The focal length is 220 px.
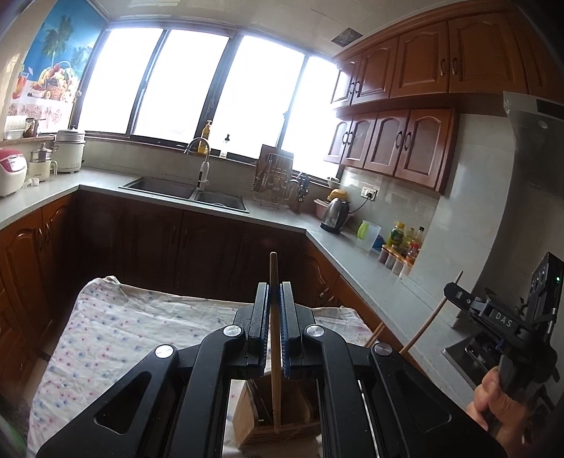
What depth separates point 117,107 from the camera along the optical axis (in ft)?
4.311

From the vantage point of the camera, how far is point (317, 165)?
1.981 metres

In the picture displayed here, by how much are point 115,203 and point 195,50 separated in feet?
4.864

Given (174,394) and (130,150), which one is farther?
(130,150)

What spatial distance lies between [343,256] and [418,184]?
514 millimetres

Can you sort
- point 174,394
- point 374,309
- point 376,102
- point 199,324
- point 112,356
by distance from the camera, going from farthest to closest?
point 376,102 > point 374,309 > point 199,324 > point 112,356 > point 174,394

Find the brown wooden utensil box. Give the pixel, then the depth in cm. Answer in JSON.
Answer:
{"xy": [254, 421], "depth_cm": 17.1}

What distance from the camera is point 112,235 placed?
1016 millimetres

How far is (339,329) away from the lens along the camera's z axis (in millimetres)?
576

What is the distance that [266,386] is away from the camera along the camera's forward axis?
0.739ft

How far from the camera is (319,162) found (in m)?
1.976

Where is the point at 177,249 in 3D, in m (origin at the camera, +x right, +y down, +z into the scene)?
(-0.597, 0.117, 1.166)

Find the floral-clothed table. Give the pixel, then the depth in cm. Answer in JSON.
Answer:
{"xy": [114, 320], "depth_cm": 34.3}

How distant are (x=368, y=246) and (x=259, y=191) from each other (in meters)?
0.830

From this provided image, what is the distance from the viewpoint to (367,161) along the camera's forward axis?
128.6cm

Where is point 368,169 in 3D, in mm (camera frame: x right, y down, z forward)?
(539, -367, 1273)

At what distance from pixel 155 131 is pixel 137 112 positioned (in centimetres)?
26.2

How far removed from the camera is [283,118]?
177.5 cm

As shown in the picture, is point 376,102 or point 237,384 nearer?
point 237,384
